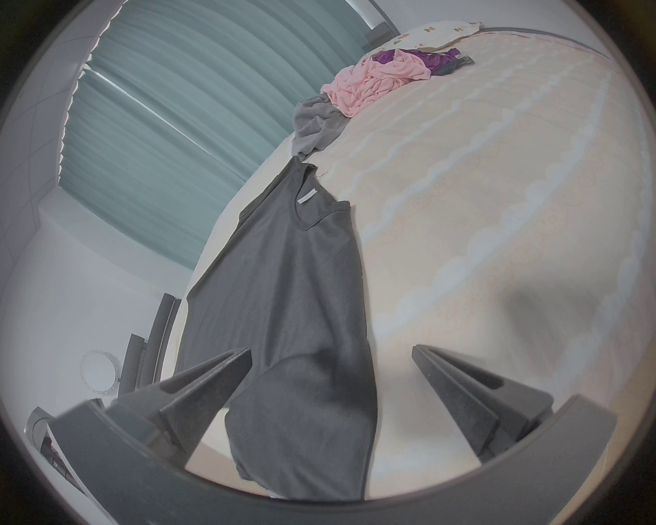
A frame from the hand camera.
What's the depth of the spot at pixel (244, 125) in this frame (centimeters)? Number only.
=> 115.4
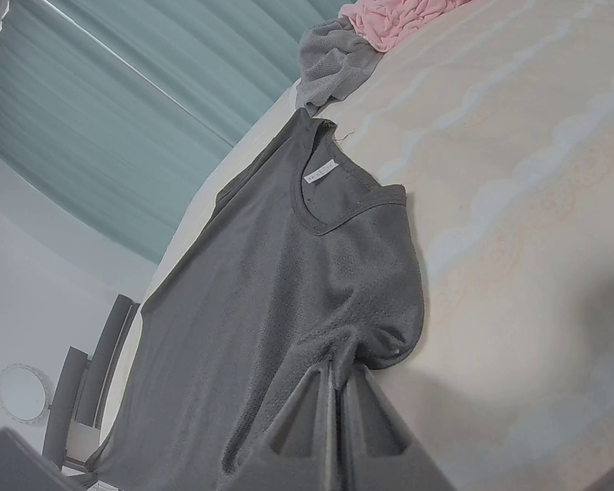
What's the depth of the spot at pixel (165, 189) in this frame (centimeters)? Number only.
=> 185.4
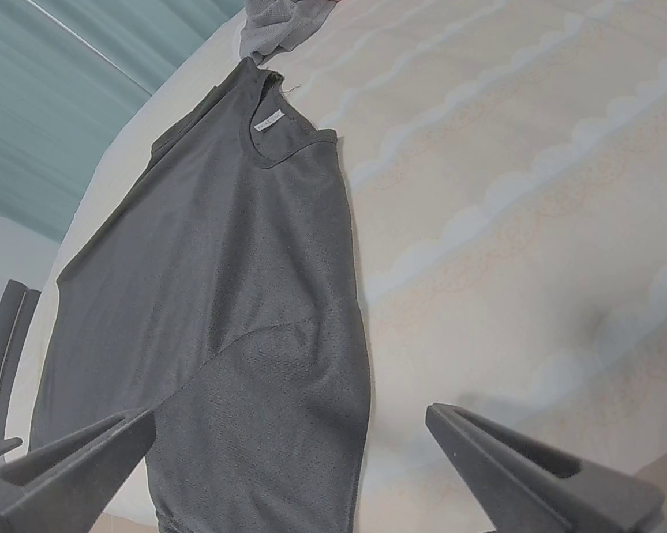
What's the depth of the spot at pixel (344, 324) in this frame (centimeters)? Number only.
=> 14.5
